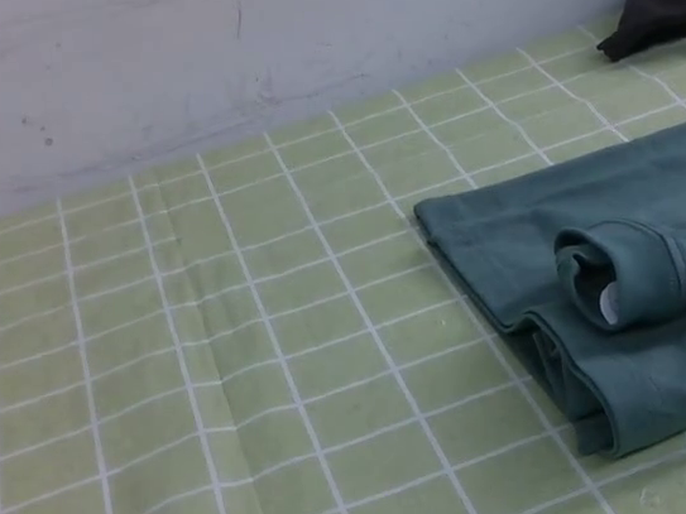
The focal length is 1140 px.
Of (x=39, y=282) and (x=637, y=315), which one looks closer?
(x=637, y=315)

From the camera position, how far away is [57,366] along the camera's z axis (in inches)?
24.16

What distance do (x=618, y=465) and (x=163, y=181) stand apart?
0.417 metres

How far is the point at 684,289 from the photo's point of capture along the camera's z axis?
462 mm

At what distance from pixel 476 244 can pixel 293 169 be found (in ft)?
0.594

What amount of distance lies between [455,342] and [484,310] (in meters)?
0.025

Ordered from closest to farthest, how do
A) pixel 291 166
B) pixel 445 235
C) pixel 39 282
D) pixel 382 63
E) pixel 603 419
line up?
pixel 603 419, pixel 445 235, pixel 39 282, pixel 291 166, pixel 382 63

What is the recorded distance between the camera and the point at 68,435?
0.560 metres

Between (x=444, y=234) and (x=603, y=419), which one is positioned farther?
(x=444, y=234)

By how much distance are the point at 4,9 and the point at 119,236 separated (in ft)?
0.518

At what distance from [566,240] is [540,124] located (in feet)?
0.698

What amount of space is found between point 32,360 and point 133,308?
60 mm

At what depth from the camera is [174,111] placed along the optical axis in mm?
798

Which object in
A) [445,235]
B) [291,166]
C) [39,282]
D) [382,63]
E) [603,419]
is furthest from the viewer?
[382,63]

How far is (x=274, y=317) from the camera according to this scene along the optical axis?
1.989 feet

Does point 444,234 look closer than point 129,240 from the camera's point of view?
Yes

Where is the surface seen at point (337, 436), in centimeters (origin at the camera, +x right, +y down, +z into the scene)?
(-0.2, 8.1, 51.3)

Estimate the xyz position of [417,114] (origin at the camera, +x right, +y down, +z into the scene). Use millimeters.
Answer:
(51, -96, 777)

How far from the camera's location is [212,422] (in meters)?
0.542

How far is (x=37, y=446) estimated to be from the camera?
1.830 ft

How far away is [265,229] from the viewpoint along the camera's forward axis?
69.1 centimetres

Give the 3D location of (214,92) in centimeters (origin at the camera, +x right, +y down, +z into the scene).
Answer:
(-8.7, -11.1, 79.9)

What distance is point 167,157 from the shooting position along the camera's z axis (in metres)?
0.808
